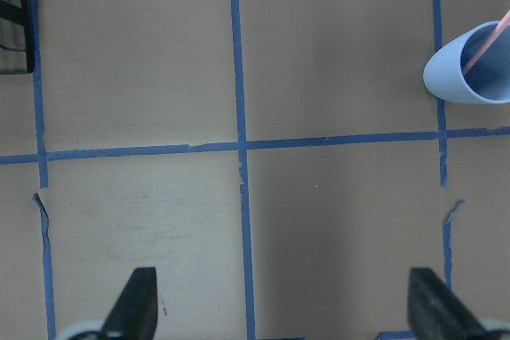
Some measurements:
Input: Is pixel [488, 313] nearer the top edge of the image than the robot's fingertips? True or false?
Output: False.
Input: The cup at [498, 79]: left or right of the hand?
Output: My answer: right.
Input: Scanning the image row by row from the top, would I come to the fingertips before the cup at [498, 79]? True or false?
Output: False.
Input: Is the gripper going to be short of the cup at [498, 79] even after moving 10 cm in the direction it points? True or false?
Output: true
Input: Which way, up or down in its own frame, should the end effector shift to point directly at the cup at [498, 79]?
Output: Shift up.
